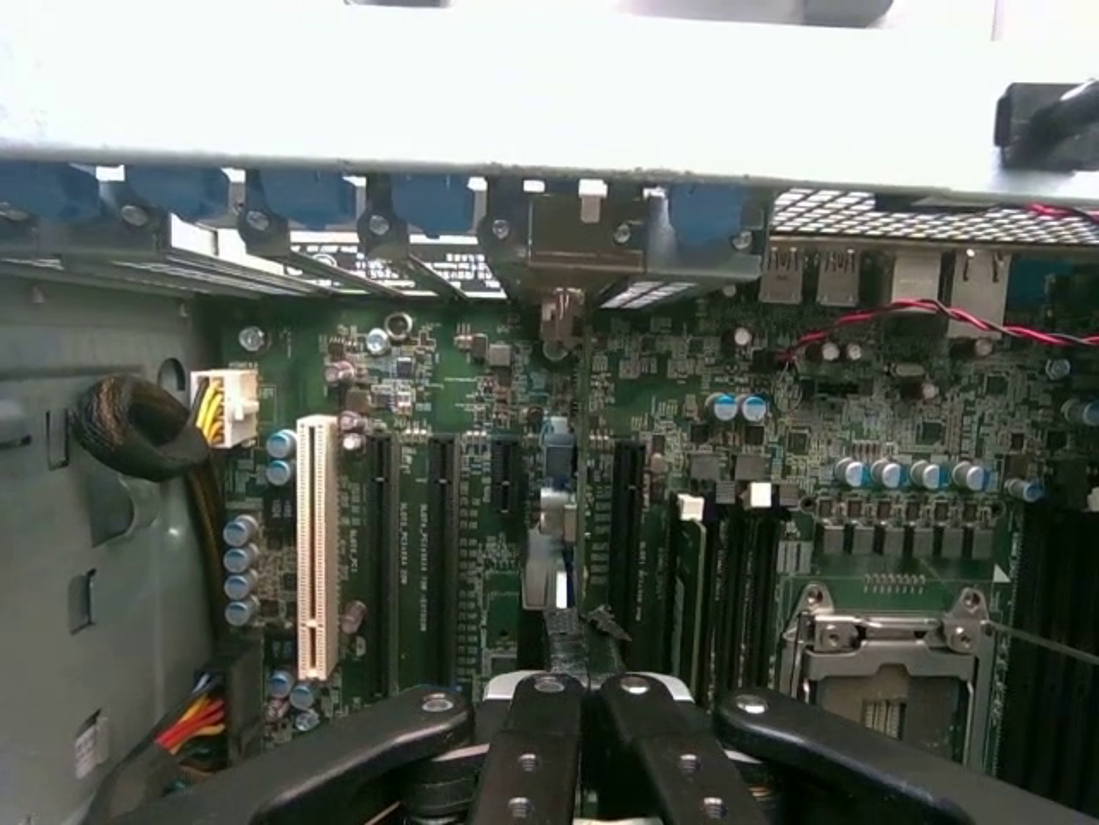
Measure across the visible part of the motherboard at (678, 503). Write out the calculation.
True span: about 27.4 cm
Edge pixels: (226, 487), (1024, 516)
Span in pixels = sqrt((1024 - 226)^2 + (516 - 487)^2) = 799 px
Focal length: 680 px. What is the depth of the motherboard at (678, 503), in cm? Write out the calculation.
Depth = focal length * true span / span in pixels = 680 * 27.4 / 799 = 23.3 cm
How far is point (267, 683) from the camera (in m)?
0.228
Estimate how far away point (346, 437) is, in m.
0.216
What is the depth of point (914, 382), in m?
0.226
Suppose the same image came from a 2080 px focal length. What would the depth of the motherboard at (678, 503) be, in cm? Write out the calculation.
Depth = focal length * true span / span in pixels = 2080 * 27.4 / 799 = 71.3 cm
